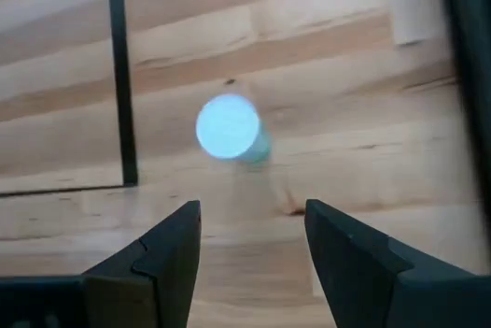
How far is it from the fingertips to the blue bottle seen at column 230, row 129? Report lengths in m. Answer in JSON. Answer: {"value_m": 0.036}
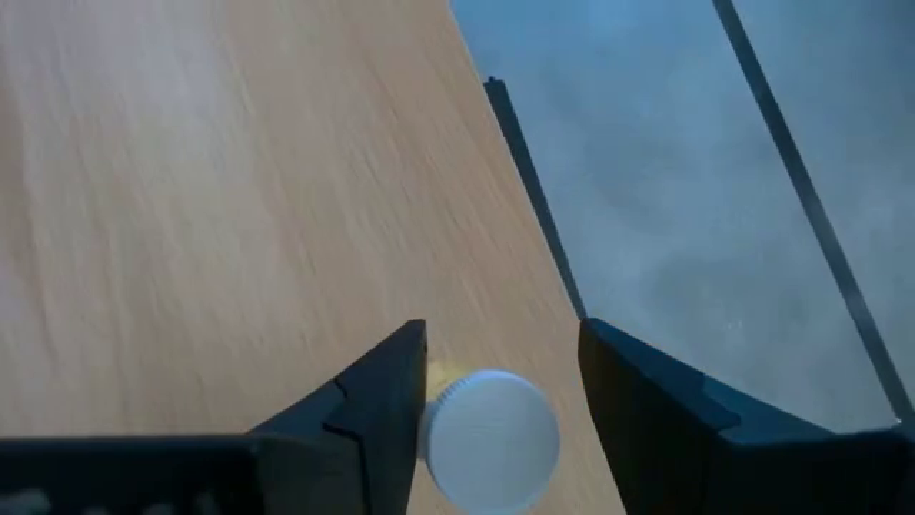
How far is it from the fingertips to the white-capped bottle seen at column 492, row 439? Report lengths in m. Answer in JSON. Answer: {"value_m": 0.030}
